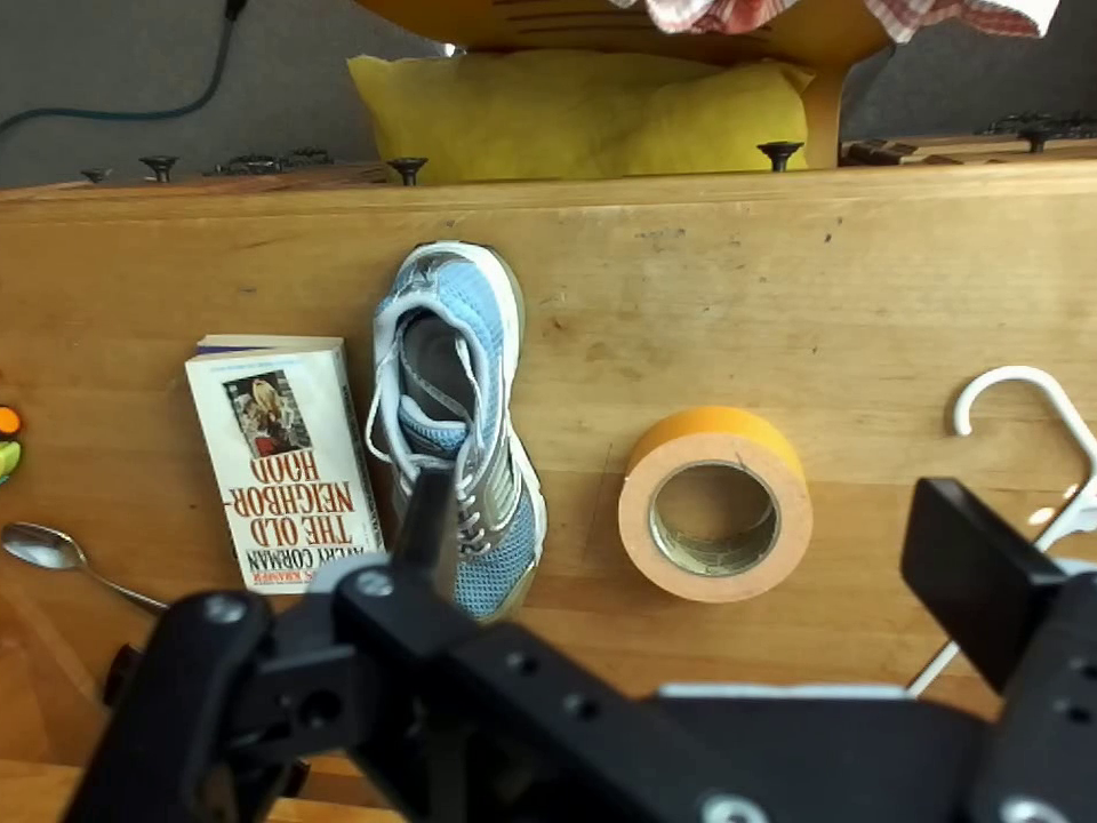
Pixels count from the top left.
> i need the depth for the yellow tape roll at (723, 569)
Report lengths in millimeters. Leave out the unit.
535
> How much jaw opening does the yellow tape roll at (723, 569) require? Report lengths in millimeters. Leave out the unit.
114
